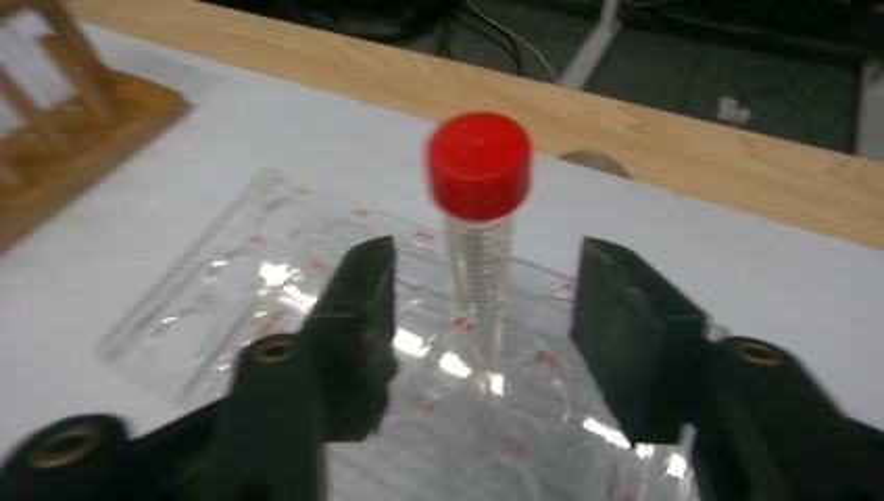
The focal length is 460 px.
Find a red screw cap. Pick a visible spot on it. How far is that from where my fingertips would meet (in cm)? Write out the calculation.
Where the fingertips would meet: pixel (477, 276), depth ~ 11.2 cm
Red screw cap: pixel (480, 147), depth ~ 8.5 cm
Forward = object depth - fingertip depth = 8.5 - 11.2 = -2.7 cm
Right of the fingertips ~ -0.1 cm
Down from the fingertips ~ -2.6 cm
Distance = sqrt(forward**2 + right**2 + down**2) = sqrt((-2.7)**2 + (-0.1)**2 + (-2.6)**2) = 3.7 cm
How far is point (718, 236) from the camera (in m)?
0.23
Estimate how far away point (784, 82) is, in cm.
129.4
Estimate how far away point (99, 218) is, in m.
0.25
